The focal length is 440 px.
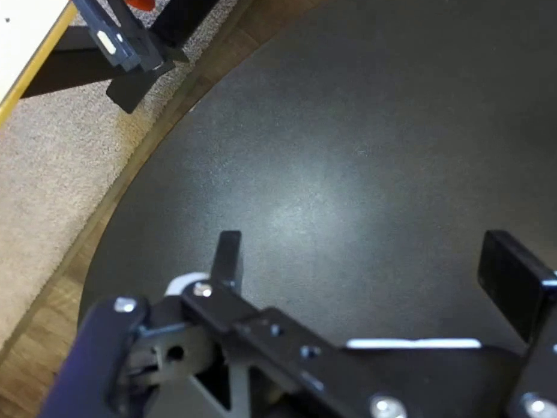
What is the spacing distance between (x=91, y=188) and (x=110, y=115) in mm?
241

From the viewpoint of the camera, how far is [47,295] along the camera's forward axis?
4.958 ft

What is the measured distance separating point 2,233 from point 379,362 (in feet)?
5.33

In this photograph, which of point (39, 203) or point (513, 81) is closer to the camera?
point (513, 81)

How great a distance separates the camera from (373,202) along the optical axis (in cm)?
41.2

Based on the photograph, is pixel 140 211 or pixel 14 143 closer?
pixel 140 211

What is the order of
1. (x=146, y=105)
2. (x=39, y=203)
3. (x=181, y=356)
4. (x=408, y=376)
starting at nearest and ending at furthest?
(x=408, y=376)
(x=181, y=356)
(x=146, y=105)
(x=39, y=203)

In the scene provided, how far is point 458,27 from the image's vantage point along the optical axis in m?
0.35

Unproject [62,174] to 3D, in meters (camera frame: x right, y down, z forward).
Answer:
(-0.652, -0.104, 1.339)

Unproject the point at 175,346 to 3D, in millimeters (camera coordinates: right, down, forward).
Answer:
(-27, 35, 114)

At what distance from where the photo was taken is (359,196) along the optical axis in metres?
0.41

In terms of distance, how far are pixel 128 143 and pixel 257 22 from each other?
501 mm

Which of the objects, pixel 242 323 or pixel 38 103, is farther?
pixel 38 103

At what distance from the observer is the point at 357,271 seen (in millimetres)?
440

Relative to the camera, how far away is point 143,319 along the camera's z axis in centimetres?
10.6

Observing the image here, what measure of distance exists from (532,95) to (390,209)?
15.1cm

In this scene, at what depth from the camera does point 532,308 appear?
0.13m

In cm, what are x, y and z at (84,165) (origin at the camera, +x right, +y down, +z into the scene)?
(-57.9, -13.0, 132.3)

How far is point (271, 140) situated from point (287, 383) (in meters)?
0.33

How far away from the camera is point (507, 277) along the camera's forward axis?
0.14 meters

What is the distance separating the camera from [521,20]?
34.6 cm

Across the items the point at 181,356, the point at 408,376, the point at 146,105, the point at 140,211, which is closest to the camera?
the point at 408,376

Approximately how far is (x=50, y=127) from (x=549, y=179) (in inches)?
50.83
